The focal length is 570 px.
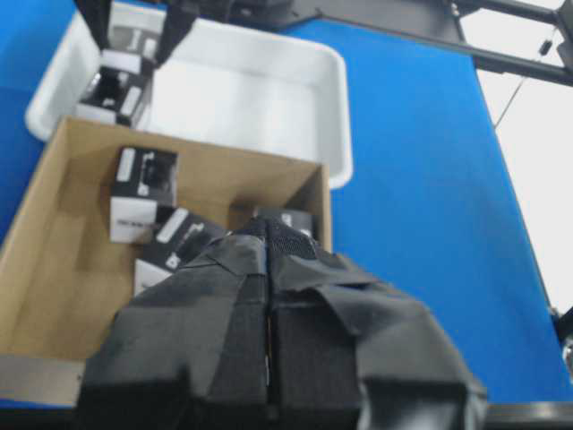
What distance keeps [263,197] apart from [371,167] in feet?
0.423

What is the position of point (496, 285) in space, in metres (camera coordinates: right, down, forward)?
(0.191, 0.064, 0.493)

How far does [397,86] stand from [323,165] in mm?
246

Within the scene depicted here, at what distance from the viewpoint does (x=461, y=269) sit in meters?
0.497

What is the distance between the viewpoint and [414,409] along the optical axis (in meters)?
0.068

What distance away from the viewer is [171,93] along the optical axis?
0.566m

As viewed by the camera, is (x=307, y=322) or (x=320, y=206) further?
(x=320, y=206)

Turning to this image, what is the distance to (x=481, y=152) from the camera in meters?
0.610

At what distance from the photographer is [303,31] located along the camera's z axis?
0.680m

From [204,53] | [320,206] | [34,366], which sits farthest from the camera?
[204,53]

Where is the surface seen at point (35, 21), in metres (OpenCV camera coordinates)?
(-0.250, -0.197, 0.588)

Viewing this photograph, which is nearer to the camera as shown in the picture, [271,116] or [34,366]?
[34,366]

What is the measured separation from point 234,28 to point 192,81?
7.1cm

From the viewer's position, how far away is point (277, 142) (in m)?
0.554

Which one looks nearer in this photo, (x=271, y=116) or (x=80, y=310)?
(x=80, y=310)

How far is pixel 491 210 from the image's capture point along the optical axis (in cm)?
55.4

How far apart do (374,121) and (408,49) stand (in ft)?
0.543

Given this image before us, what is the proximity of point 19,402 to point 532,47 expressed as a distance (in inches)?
30.07

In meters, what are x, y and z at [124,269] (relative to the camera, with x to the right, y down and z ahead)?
(-0.113, 0.043, 0.424)

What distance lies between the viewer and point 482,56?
0.743 meters

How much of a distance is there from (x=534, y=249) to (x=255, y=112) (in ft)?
0.981

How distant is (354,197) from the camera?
52.6 cm

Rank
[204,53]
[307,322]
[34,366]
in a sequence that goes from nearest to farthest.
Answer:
[307,322], [34,366], [204,53]
